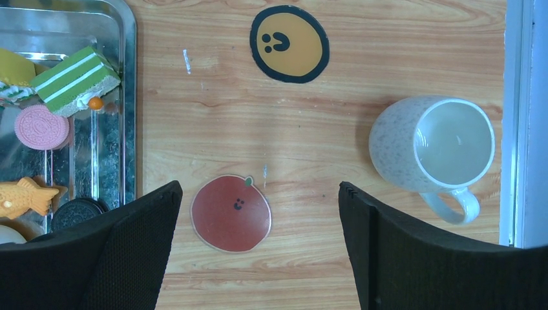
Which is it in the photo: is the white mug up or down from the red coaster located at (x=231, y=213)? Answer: up
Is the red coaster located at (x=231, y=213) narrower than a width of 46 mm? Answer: no
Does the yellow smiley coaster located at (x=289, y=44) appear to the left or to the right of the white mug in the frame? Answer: left
